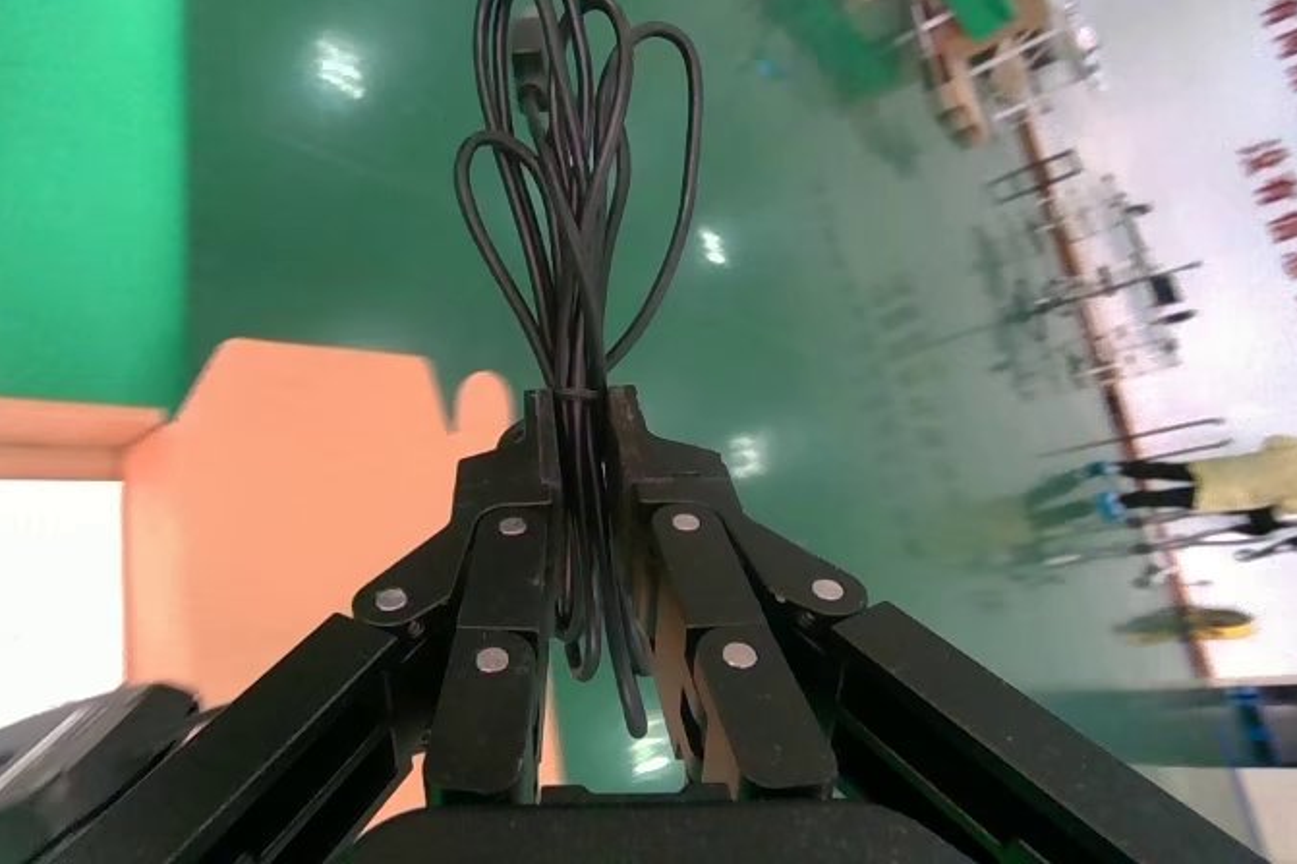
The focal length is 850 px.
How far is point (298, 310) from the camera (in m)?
0.540
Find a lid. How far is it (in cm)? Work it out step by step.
Location: (285, 497)
Edges: (126, 671), (403, 354)
Span in pixels = sqrt((403 - 126)**2 + (671 - 354)**2) = 421 px
True span ~ 22.1 cm
Distance from the camera = focal length * true span / span in pixels = 850 * 22.1 / 421 = 44.6 cm
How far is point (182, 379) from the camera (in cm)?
46.8
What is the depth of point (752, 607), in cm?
9.5
